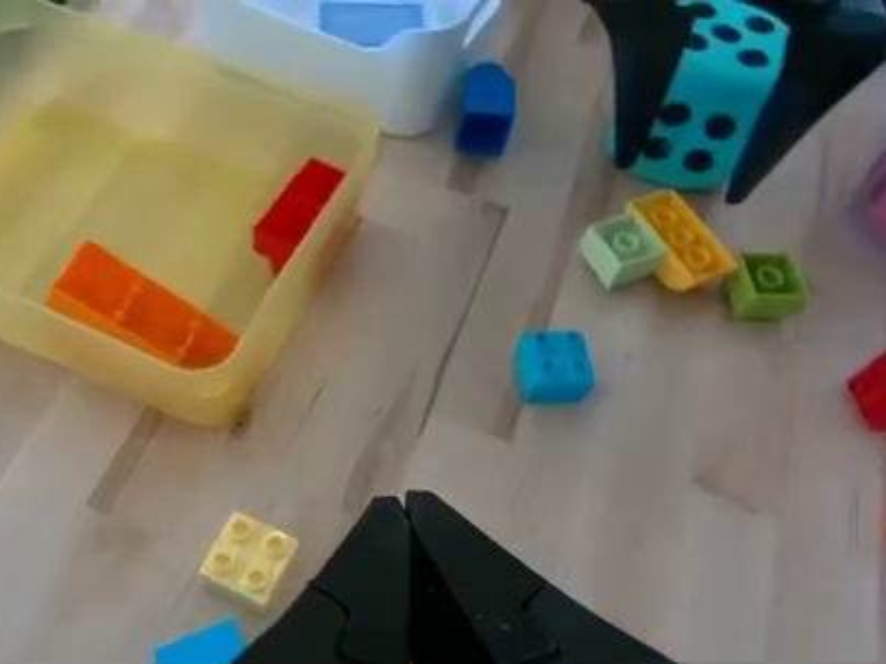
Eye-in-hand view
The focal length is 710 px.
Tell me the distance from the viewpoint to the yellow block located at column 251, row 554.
30.0 centimetres
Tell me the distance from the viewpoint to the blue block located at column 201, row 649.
26.7 centimetres
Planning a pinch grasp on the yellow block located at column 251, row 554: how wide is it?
3.2 centimetres
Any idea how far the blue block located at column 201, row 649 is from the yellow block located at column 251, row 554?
4.6 centimetres
